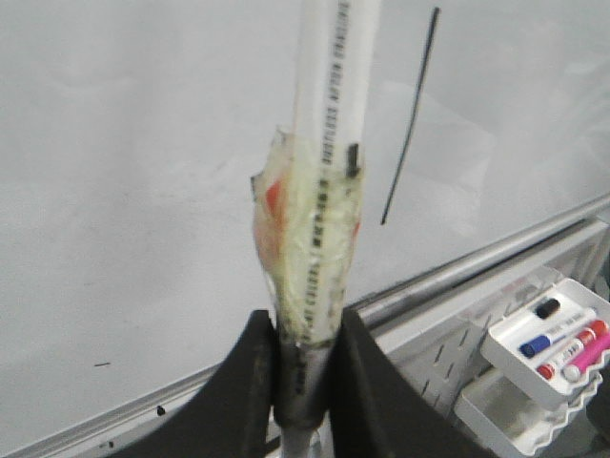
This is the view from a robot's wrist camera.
sensor-to-white tray located at (x=515, y=377) distance: 44.5 cm
the surface at (x=431, y=423) camera depth: 7.0 cm
depth of the surface at (x=363, y=59): 7.3 cm
